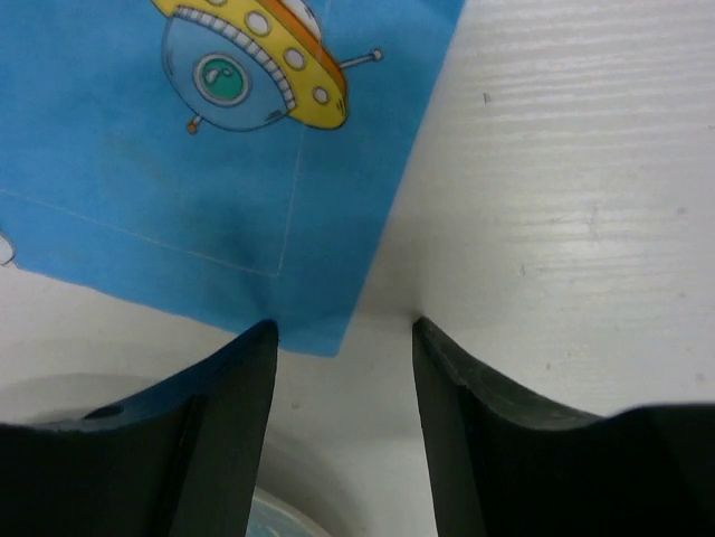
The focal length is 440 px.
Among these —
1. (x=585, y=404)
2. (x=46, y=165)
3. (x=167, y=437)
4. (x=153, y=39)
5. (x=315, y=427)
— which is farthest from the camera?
(x=315, y=427)

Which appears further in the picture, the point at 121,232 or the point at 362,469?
the point at 362,469

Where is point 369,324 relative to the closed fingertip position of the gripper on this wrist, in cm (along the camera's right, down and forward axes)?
(0.8, -0.1, 0.3)

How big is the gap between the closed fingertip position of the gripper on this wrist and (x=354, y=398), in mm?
38

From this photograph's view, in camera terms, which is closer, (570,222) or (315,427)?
(570,222)

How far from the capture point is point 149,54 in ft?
0.37

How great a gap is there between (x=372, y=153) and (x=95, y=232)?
0.312ft

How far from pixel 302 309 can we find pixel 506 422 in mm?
98

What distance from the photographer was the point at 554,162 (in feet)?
0.39

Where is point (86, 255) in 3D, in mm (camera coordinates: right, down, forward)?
(-93, -5, 149)

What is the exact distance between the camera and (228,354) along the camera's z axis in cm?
10.9

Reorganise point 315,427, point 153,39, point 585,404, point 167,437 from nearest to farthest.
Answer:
point 167,437, point 153,39, point 585,404, point 315,427

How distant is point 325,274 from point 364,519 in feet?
0.46

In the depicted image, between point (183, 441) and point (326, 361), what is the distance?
9.5cm

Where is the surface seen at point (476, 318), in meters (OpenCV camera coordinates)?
(0.039, 0.015, 0.147)

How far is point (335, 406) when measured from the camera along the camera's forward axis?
175 millimetres

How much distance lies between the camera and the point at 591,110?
0.11 metres

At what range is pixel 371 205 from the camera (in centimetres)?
13.0

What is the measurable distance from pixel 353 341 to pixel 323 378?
2.2 centimetres

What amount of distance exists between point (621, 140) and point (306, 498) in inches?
7.67

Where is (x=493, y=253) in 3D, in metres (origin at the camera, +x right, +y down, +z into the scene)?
(0.041, -0.006, 0.134)

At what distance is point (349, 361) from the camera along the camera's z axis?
0.16m

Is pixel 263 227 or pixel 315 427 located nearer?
pixel 263 227

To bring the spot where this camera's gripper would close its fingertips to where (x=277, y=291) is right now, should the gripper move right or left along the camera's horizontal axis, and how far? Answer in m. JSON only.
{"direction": "left", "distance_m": 0.022}

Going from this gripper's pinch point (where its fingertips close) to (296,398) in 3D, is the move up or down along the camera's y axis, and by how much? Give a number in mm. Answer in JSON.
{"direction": "down", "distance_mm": 31}

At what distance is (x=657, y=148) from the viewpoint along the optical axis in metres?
0.11

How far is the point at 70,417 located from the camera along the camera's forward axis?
196mm
